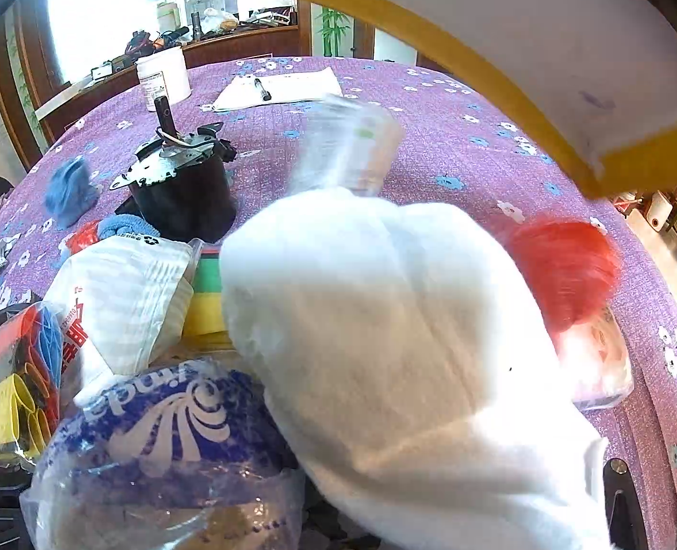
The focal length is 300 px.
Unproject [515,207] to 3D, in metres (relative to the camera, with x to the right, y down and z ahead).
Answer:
(0.139, -0.057, 0.199)

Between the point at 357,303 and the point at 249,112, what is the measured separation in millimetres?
344

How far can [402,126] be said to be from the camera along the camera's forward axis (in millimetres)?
276

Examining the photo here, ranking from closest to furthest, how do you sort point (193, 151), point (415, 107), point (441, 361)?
point (441, 361) → point (193, 151) → point (415, 107)

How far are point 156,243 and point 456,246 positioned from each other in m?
0.110

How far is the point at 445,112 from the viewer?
0.327 metres

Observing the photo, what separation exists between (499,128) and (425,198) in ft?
0.809

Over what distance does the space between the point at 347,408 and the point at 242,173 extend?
0.673 feet

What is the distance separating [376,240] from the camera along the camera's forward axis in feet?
0.203

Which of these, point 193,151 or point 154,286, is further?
point 193,151

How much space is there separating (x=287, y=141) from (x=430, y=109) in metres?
0.208

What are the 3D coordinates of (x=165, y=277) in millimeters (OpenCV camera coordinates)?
(-63, -1, 95)

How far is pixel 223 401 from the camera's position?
0.217ft

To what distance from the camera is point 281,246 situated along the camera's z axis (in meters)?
0.061

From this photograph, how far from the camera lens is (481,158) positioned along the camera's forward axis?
24.7 cm

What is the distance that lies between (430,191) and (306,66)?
18.49 inches

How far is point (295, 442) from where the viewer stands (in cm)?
5.7

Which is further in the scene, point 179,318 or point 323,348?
point 179,318

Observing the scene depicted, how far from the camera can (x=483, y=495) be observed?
0.041 metres

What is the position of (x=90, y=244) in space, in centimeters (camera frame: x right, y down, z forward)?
(-13.7, -2.2, 12.0)

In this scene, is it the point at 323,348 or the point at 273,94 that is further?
the point at 273,94

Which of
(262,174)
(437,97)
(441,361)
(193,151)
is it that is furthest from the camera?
(437,97)

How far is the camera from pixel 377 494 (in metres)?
0.048
